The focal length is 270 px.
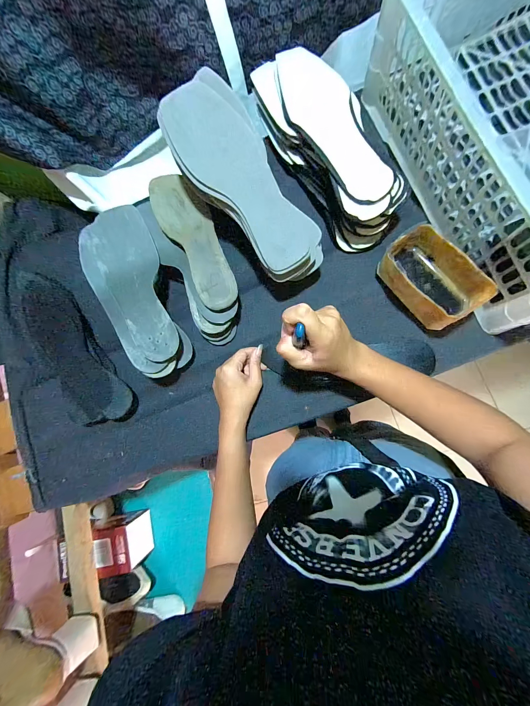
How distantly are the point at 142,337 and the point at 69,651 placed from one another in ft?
1.428

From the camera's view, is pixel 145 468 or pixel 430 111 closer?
pixel 430 111

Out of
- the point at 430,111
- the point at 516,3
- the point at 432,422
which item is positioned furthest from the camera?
the point at 516,3

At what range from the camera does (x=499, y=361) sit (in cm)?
117.0

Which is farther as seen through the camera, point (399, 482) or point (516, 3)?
point (516, 3)

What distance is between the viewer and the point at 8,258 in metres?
0.492

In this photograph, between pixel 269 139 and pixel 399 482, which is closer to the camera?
pixel 399 482

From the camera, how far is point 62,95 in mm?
434

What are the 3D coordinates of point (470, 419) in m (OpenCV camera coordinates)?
(0.217, 0.071, 0.281)

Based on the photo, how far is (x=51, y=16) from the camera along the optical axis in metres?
0.383

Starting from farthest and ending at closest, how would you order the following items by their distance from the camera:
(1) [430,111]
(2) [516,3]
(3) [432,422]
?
(2) [516,3]
(1) [430,111]
(3) [432,422]

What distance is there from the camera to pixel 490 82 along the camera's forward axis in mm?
393

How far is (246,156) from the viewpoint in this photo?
0.328 m

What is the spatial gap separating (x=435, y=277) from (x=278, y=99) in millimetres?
339

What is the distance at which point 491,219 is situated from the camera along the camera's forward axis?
0.301 m

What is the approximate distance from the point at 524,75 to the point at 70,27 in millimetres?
681

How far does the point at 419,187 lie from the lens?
0.394m

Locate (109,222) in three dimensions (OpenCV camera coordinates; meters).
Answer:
(-0.232, -0.195, 0.397)

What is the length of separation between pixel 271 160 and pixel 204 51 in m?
0.195

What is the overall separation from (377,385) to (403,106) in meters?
0.392

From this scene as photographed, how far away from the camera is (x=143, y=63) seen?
0.447 metres

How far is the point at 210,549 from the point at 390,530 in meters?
0.237

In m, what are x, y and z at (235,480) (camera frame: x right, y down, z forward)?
(-0.040, 0.170, 0.354)
